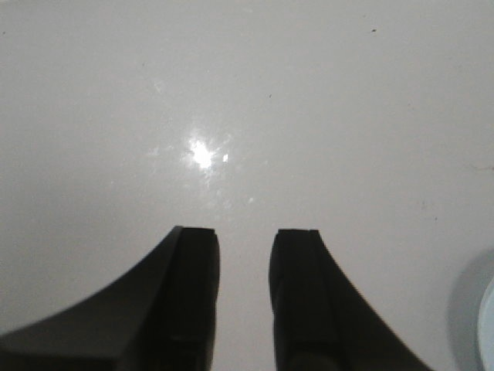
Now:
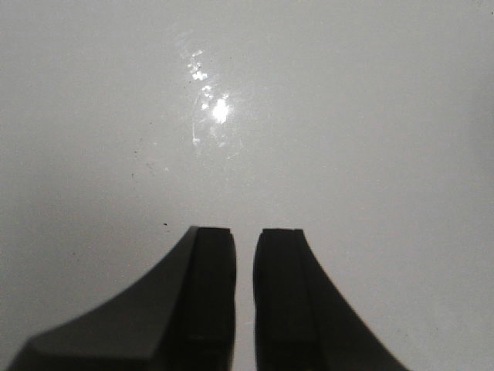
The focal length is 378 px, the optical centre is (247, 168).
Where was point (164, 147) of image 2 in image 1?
out of view
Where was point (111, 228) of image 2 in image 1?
out of view
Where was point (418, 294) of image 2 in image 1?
out of view
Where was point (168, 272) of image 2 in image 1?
on the gripper
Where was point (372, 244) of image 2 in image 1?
out of view
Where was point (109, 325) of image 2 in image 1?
on the gripper
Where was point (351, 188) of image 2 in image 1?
out of view
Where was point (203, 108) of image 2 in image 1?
hidden
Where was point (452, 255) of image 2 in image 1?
out of view
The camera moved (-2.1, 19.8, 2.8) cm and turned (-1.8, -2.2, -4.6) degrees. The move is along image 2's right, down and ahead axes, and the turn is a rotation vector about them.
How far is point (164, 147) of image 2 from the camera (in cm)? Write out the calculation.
In image 1: out of view, so can't triangulate
Depth by eye ≈ 32.6 cm
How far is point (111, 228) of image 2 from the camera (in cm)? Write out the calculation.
In image 1: out of view, so can't triangulate
Depth by eye ≈ 30.3 cm
